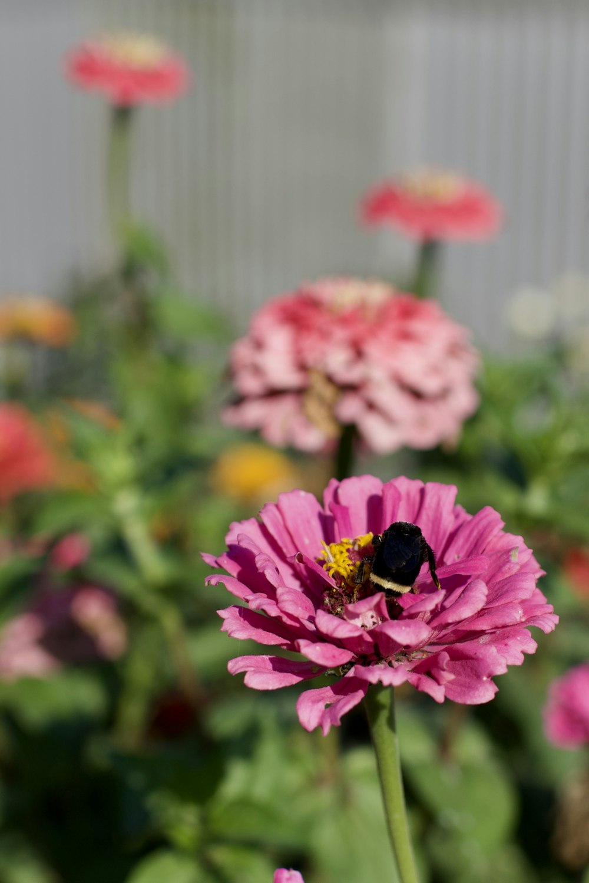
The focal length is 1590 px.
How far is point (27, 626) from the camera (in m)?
0.617
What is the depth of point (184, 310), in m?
0.684
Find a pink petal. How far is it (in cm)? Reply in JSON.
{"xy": [271, 671], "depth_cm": 38.8}
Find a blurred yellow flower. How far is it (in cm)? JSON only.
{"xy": [253, 473], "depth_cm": 82.1}
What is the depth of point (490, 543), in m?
0.399
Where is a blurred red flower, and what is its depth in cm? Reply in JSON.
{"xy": [434, 207], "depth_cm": 68.6}
